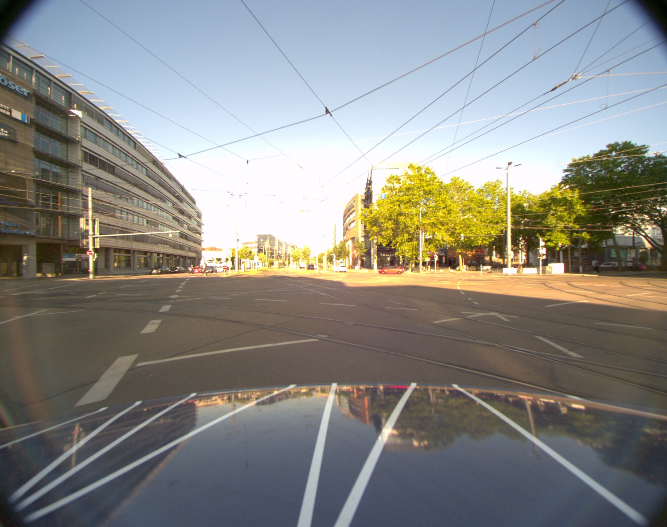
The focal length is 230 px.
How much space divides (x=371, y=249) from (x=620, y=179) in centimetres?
4679

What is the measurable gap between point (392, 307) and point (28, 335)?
401 inches

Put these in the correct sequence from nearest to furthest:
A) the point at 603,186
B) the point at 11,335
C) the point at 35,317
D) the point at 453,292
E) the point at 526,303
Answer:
the point at 11,335, the point at 35,317, the point at 526,303, the point at 453,292, the point at 603,186

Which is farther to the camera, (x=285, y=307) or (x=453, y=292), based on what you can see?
(x=453, y=292)

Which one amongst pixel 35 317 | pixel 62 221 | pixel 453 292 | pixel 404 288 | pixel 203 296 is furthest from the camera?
pixel 62 221

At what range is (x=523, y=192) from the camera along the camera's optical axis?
55589 mm

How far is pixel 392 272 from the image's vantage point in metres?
38.0

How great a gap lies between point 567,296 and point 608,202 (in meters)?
49.0

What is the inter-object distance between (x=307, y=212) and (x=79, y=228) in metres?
35.1

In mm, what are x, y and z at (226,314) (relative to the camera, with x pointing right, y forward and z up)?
(-3626, 7871, -1621)

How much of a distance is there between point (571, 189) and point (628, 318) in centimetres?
4302

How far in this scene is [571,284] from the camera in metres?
17.9

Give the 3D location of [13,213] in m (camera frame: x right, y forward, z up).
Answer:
(-34.70, 25.27, 5.64)

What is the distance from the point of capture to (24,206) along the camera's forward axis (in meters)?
25.2

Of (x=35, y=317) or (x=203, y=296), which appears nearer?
(x=35, y=317)

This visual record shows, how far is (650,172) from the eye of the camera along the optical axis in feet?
114

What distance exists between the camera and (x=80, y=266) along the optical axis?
109ft

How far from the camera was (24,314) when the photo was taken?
8138mm

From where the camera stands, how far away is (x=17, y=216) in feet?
83.9

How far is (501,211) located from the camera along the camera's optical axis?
48.2 metres

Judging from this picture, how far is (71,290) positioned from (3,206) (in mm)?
19721

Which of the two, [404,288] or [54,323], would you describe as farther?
[404,288]

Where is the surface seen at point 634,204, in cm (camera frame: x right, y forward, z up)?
(4287, 3351, 875)
